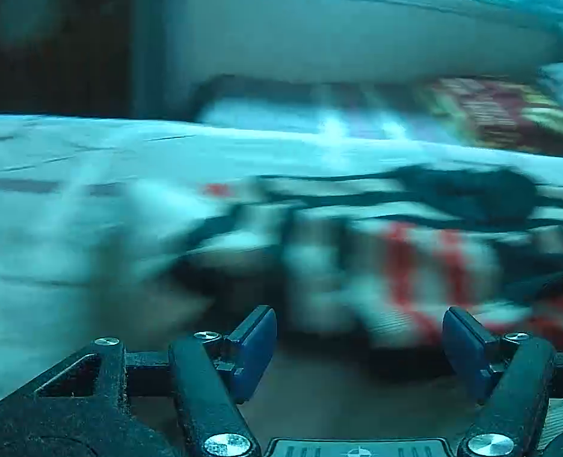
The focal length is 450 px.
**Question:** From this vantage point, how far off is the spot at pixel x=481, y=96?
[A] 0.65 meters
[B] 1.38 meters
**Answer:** B

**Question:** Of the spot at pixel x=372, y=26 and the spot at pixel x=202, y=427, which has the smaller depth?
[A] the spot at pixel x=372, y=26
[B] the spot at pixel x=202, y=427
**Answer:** B

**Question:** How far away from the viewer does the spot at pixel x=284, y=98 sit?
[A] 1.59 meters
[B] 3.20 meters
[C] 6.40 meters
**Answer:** A

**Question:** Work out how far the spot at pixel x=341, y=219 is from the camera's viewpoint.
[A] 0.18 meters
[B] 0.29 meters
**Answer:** B

